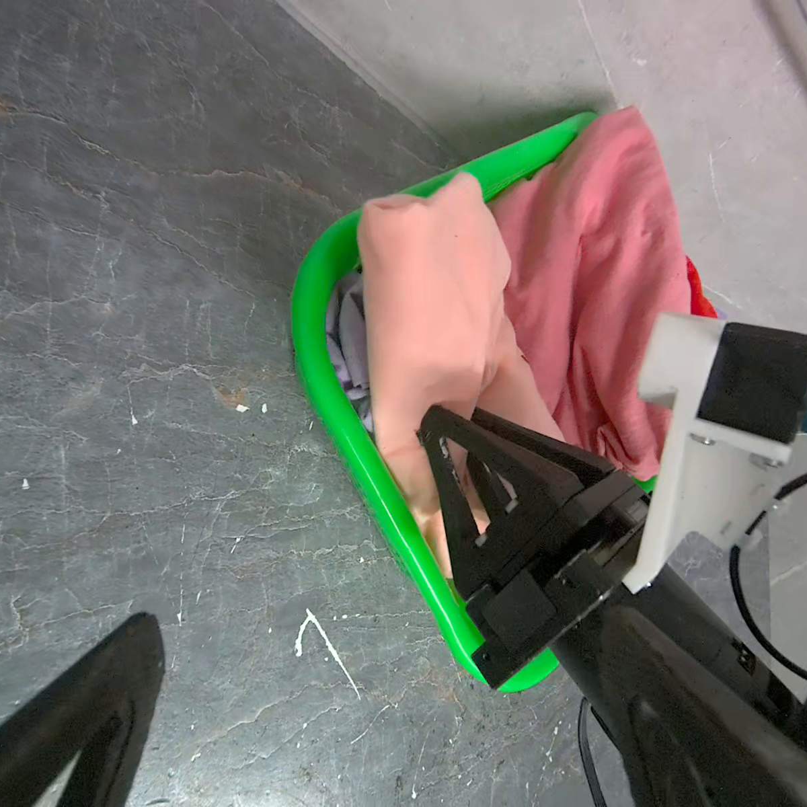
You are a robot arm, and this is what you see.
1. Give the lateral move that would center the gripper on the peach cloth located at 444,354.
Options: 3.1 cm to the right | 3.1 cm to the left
3.1 cm to the right
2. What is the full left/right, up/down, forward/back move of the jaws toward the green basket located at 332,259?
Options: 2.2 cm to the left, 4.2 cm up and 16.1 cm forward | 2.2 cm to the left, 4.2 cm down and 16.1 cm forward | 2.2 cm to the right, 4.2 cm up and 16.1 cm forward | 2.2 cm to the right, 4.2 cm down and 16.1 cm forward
2.2 cm to the left, 4.2 cm up and 16.1 cm forward
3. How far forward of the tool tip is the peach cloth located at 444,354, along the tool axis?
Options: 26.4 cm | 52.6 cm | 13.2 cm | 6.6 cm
13.2 cm
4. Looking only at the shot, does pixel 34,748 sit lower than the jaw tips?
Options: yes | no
yes
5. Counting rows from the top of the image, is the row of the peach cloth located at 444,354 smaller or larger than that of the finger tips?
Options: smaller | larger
smaller
